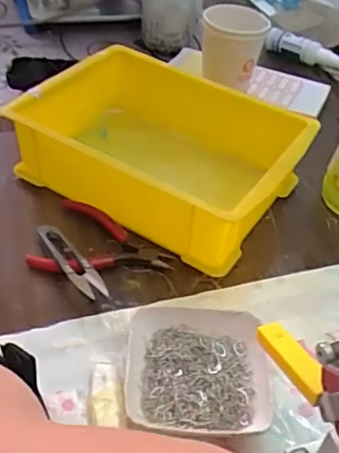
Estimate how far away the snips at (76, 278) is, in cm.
45.6
